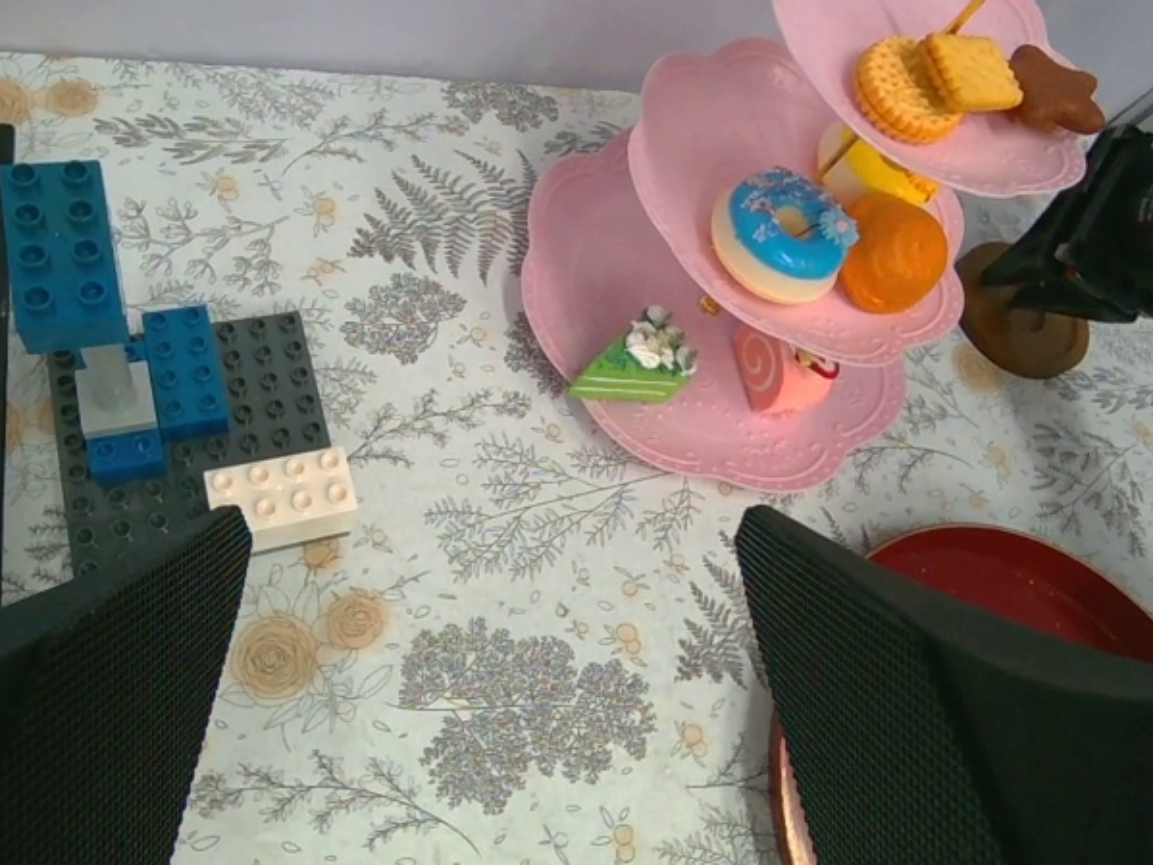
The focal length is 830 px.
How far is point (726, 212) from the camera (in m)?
0.397
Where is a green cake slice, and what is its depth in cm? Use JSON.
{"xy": [643, 368], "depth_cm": 45.5}
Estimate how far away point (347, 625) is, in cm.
40.3
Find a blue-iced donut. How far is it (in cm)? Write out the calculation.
Position in the image: (778, 262)
Edges: (718, 204), (840, 265)
Size in pixels = sqrt((840 - 718)^2 + (265 - 204)^2) = 136 px
Physical size: about 6.5 cm
Distance from the camera = focal length * physical size / size in pixels = 830 * 6.5 / 136 = 39.7 cm
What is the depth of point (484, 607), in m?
0.423
